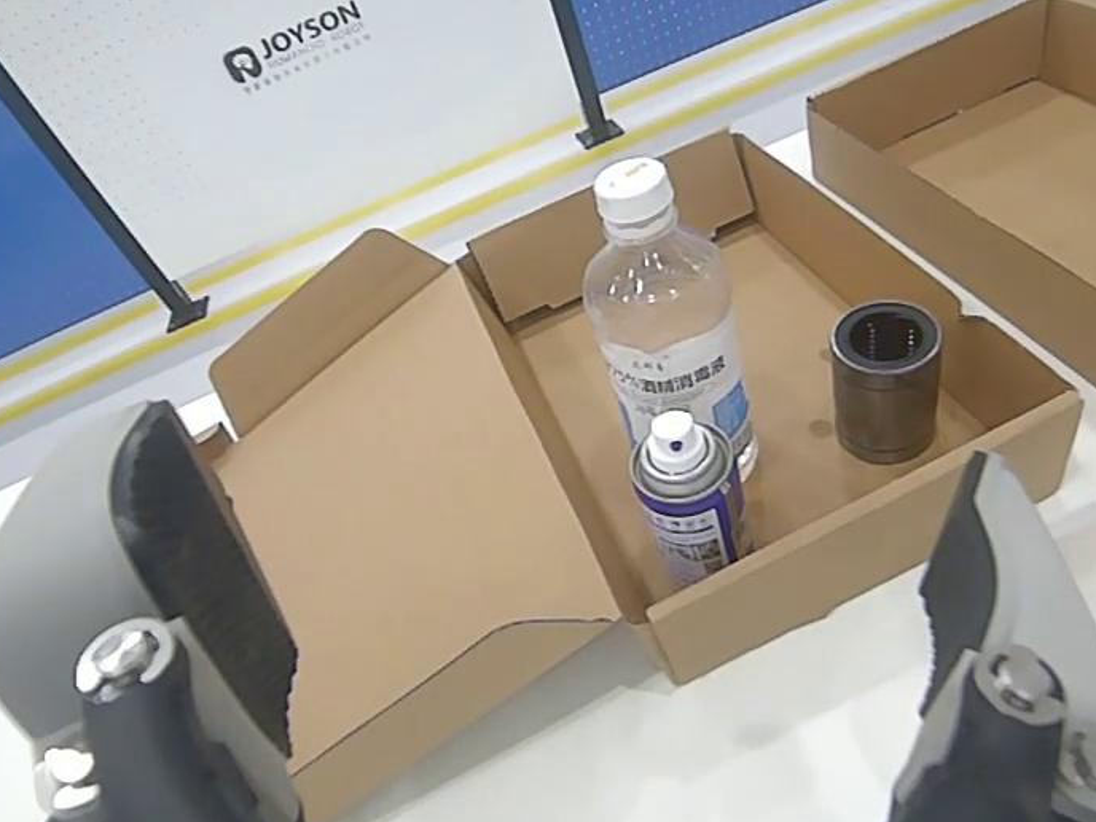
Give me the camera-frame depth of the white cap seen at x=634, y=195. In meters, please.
It's about 0.298 meters away.
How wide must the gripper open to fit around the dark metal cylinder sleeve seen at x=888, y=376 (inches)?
Close to 1.9 inches.
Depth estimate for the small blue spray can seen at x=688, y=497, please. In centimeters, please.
Maybe 30.4 centimeters.
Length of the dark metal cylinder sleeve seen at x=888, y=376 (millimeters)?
It measures roughly 83 millimeters.
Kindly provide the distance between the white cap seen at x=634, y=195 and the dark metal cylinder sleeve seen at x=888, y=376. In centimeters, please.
Around 14.8 centimeters, point to point.
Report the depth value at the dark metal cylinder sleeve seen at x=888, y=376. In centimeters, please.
35.0 centimeters, roughly.
